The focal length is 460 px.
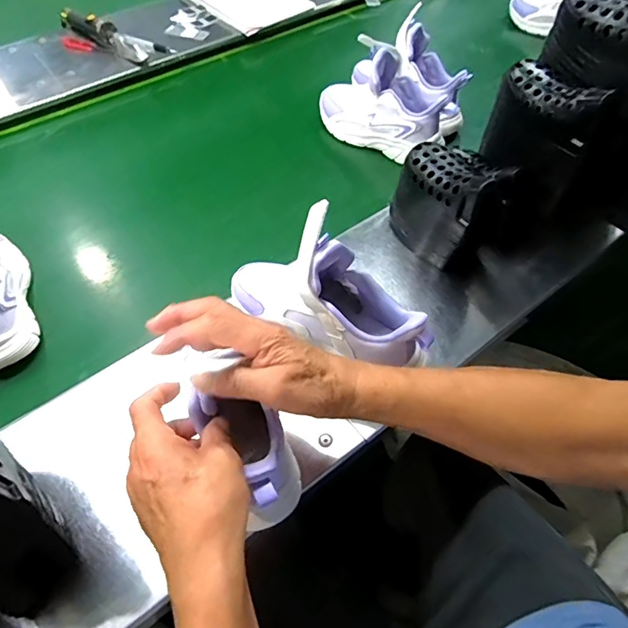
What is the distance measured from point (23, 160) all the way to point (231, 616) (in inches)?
31.86

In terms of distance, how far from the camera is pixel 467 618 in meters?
0.540

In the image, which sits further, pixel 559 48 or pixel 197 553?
pixel 559 48

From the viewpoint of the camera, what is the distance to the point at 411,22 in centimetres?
74.3

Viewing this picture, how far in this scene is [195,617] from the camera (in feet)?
0.863

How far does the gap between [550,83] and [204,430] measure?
20.19 inches

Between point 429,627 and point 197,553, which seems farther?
point 429,627

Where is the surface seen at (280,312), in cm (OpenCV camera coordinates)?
(-3.5, -0.2, 48.7)

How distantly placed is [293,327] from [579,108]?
1.216ft

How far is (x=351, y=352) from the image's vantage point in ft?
1.484

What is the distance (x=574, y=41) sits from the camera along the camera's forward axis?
0.529 meters

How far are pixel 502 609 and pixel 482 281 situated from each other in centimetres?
38.2

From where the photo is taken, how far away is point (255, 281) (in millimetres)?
505

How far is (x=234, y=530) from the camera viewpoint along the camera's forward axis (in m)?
0.291

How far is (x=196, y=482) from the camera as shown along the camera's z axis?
0.300 m

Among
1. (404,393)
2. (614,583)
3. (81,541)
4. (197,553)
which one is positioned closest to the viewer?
(197,553)

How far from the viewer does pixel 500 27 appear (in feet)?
3.494

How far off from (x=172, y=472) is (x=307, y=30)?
1.066m

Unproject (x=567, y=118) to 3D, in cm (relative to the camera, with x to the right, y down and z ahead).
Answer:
(26.7, -20.6, 48.9)

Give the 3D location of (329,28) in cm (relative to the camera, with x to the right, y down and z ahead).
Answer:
(3.5, -64.4, 104.4)

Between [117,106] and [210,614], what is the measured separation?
2.815ft

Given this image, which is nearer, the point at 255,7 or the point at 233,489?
the point at 233,489

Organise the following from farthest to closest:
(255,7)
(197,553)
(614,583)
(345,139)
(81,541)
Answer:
(255,7)
(614,583)
(345,139)
(81,541)
(197,553)
